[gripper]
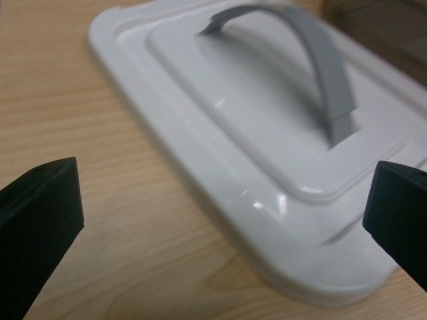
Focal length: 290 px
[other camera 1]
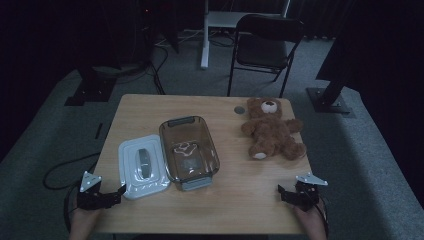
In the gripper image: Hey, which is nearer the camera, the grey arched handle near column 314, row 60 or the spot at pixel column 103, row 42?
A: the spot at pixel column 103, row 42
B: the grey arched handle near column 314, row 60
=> B
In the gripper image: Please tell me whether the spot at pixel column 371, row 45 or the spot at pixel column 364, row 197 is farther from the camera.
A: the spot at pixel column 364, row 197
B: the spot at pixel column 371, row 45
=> B
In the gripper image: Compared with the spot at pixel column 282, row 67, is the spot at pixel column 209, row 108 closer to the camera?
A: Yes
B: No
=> A
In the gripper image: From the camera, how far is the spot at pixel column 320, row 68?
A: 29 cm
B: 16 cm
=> B
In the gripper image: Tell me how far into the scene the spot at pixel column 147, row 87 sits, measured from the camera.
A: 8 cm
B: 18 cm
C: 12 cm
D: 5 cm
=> B
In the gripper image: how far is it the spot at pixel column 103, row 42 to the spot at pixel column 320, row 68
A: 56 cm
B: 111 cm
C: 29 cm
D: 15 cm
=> D
